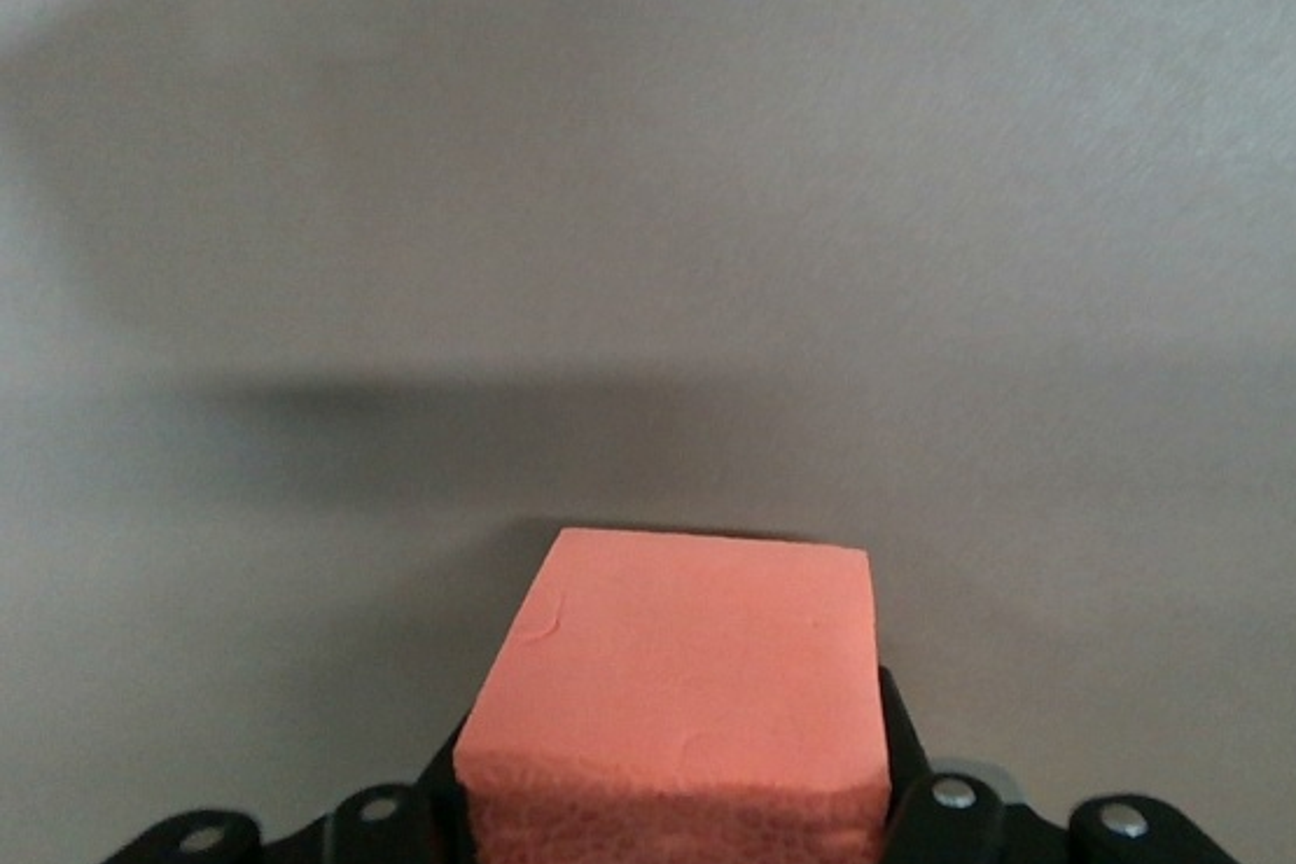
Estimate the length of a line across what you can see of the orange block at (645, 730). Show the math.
Actual size ≈ 5.5 cm
Edge pixels: (465, 730), (881, 730)
Size in pixels = 881 - 465 = 416 px
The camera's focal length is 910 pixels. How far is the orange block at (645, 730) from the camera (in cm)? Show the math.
Depth = focal length · actual size / size in pixels = 910 · 5.5 / 416 = 12.0 cm
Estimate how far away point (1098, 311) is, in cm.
18.8
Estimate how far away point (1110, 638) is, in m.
0.198
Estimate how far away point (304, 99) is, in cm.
19.6
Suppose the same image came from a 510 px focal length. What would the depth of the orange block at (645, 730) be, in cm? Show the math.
Depth = focal length · actual size / size in pixels = 510 · 5.5 / 416 = 6.7 cm
